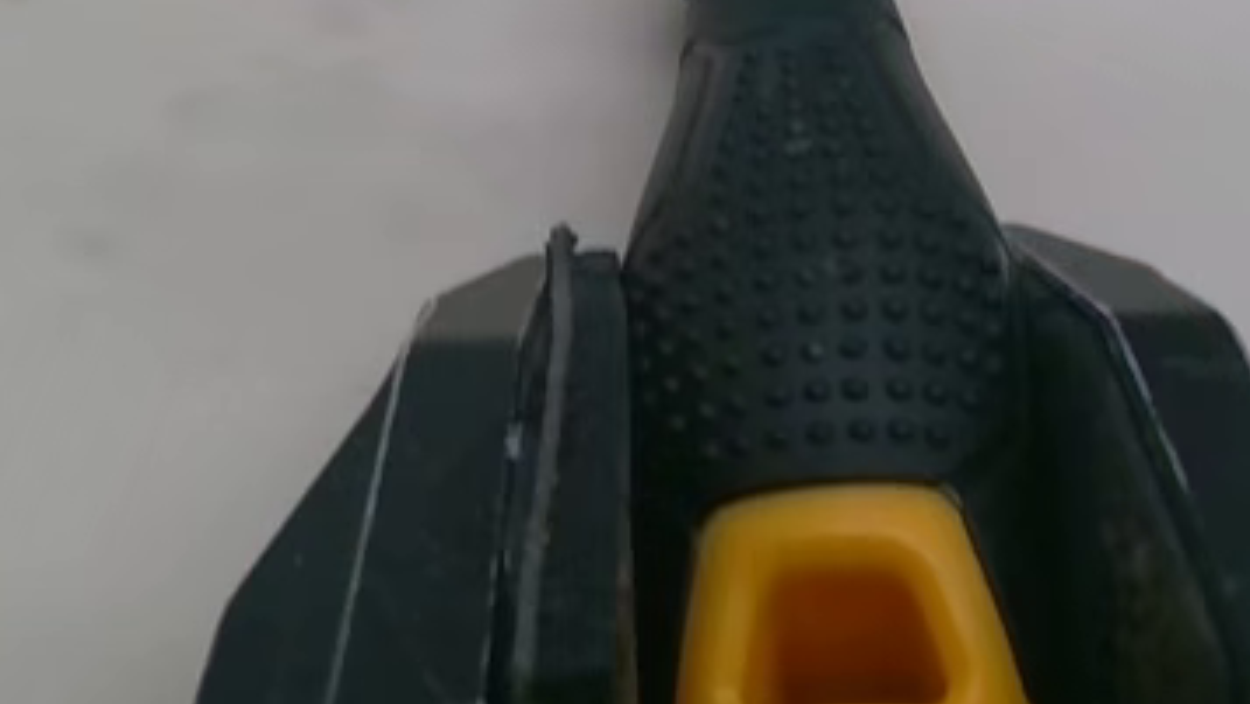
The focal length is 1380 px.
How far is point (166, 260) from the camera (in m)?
0.115
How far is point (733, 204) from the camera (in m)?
0.087
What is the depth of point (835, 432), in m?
0.077
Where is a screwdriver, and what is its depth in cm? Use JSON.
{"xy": [828, 348], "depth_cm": 8.0}
